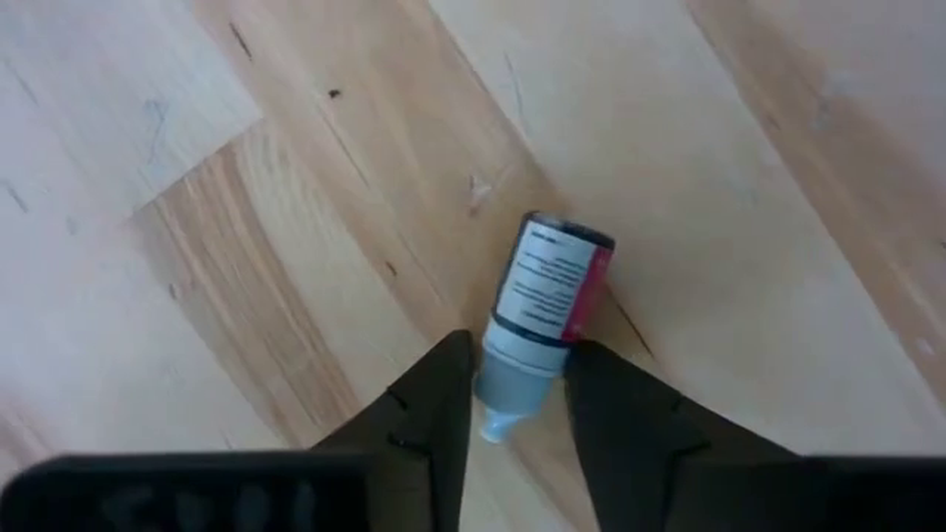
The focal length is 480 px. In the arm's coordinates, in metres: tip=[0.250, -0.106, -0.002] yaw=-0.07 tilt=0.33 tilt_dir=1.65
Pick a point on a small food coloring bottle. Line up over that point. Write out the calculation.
Small food coloring bottle: pixel (546, 302)
Going straight down, the gripper lands at: (521, 354)
Error right in the image ~ 0.004 m
Error up in the image ~ 0.013 m
Image right, in the arm's axes = (cos(yaw), sin(yaw)) = (cos(-0.07), sin(-0.07)) = (0.998, -0.070)
Image up, in the arm's axes = (-sin(yaw), cos(yaw)) = (0.070, 0.998)
Move = error right * image right + error up * image up = 0.004 * (0.998, -0.070) + 0.013 * (0.070, 0.998) = (0.005, 0.013) m
Target = tip + move = (0.250, -0.106) + (0.005, 0.013) = (0.255, -0.093) m
Distance to move = sqrt(0.005**2 + 0.013**2) = 0.014 m
Lined up before moving (within 0.02 m)? 0.014 < 0.02, so yes
